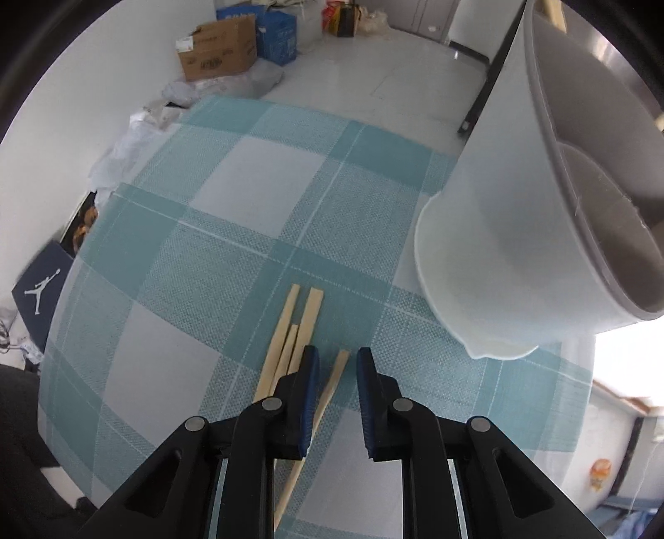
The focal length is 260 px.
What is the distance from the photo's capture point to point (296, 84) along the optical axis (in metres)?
0.787

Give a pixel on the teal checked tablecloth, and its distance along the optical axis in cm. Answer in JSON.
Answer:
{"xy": [216, 265], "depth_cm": 12.6}

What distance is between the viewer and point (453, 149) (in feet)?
2.422

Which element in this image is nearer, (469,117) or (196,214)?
(196,214)

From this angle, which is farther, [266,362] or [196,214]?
[196,214]

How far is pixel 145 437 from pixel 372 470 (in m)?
0.125

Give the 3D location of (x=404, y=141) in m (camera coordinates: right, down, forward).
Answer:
(0.049, -0.109, 0.166)

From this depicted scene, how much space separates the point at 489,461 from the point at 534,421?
117 mm

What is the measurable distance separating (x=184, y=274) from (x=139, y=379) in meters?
0.066

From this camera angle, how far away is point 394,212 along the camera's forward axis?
145mm

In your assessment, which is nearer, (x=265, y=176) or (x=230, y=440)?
(x=230, y=440)

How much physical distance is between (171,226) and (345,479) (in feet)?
0.563

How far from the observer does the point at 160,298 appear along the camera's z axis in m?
0.117

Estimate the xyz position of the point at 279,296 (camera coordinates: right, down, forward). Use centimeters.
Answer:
(-3.0, 0.5, 12.4)

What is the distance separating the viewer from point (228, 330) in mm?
117

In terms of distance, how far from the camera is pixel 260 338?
11.8 centimetres

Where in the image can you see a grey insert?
[540, 216]

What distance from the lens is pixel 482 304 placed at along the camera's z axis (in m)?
0.101

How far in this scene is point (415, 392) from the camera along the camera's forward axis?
11.6 centimetres
